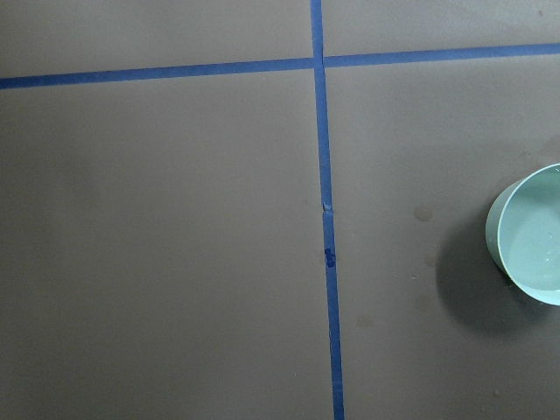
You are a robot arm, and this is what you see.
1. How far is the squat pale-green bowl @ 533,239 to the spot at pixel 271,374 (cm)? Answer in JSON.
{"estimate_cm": 27.0}
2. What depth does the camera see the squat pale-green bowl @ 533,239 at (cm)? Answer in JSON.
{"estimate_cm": 36.9}
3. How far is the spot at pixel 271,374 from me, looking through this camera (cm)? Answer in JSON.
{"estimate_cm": 38.2}
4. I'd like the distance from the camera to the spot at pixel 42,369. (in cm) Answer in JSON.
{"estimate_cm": 38.3}
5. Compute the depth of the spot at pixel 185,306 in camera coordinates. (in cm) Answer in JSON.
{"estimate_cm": 37.9}
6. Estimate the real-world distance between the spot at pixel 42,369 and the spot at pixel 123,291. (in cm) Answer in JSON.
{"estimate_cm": 10.9}
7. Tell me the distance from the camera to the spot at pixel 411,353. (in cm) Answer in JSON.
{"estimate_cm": 38.1}
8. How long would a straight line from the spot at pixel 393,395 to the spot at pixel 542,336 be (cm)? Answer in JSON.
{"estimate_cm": 15.0}
